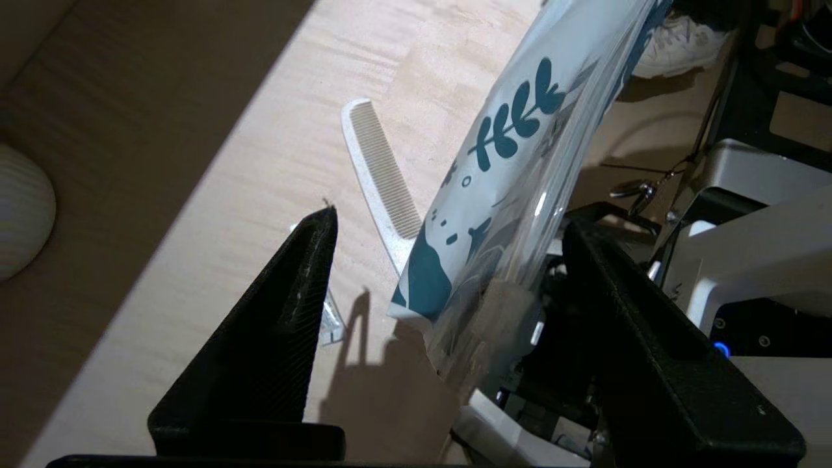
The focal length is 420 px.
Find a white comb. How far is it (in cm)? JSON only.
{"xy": [381, 176], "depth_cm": 26.9}
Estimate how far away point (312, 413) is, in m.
0.238
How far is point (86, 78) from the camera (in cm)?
28.1
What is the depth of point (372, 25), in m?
0.295
